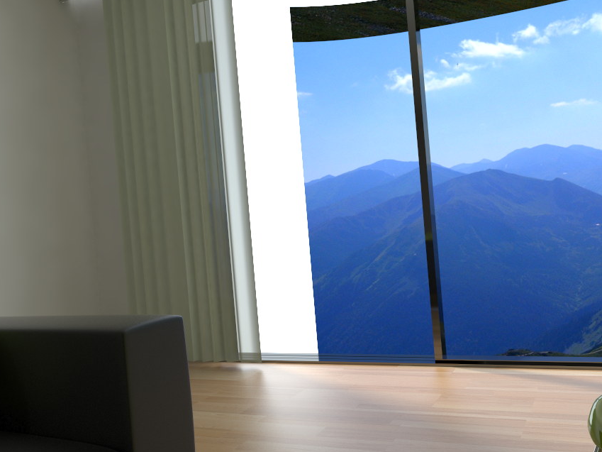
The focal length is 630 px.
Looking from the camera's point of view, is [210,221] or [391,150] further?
[391,150]

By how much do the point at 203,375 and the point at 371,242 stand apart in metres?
6.28

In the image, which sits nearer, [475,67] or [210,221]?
[210,221]

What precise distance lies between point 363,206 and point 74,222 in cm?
595

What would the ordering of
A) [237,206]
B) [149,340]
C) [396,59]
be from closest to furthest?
[149,340] < [237,206] < [396,59]

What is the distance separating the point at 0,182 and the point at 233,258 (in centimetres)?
151

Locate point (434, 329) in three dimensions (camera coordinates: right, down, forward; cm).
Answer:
(75, 58, 354)

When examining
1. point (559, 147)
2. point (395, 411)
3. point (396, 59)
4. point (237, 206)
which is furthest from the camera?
point (396, 59)

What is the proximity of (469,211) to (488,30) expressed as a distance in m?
2.65

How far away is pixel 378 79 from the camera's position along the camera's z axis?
31.9ft

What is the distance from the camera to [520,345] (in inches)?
363

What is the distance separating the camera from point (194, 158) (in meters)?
4.01

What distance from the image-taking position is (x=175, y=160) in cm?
404

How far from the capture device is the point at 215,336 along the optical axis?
3953 mm

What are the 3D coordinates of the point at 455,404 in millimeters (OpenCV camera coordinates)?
(677, 781, 2766)

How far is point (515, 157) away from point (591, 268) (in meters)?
1.87

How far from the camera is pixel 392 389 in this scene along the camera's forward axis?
3092mm

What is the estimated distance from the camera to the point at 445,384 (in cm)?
310

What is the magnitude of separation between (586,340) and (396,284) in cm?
273

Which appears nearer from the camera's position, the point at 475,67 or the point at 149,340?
the point at 149,340

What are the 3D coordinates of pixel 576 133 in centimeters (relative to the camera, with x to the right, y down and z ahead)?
(383, -129, 886)

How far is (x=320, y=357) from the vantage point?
3886 millimetres

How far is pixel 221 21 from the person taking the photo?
12.7 feet
